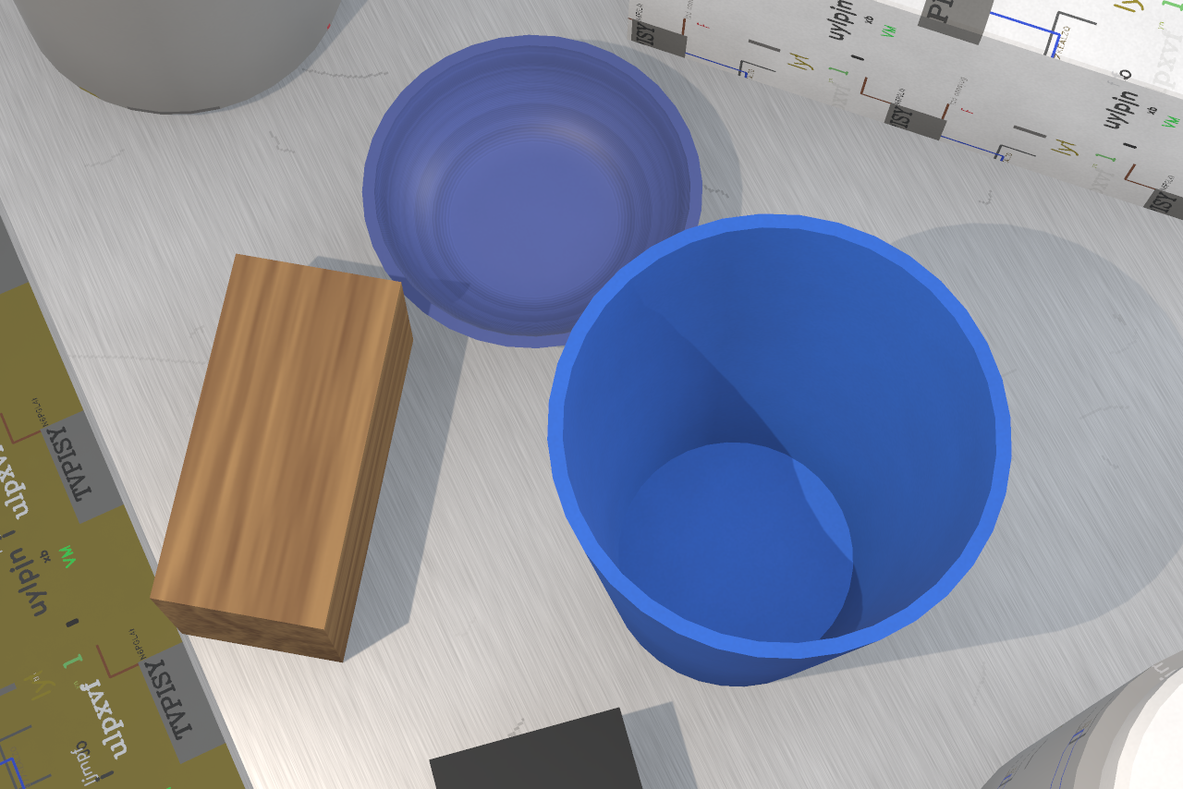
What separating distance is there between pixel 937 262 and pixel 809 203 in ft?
0.120

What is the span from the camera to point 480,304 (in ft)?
1.683

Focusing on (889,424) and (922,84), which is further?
(922,84)

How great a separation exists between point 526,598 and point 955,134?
6.45 inches

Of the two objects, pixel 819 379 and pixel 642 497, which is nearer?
pixel 819 379

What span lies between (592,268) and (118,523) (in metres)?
0.899

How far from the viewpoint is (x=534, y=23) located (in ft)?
1.790

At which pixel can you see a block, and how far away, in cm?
[286,459], 46.5 cm

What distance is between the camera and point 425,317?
0.520m

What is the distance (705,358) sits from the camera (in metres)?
0.460

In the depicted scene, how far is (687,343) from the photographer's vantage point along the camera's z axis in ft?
1.475

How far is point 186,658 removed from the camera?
4.353ft

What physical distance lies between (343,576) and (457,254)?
96 mm

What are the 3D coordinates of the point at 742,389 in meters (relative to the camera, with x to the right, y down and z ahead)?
(0.035, -0.001, 0.478)

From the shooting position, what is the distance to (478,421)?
51.1 centimetres

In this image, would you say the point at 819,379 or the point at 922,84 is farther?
the point at 922,84

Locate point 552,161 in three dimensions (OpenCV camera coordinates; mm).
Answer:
(-10, -60, 529)

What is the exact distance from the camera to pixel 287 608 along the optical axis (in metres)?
0.455
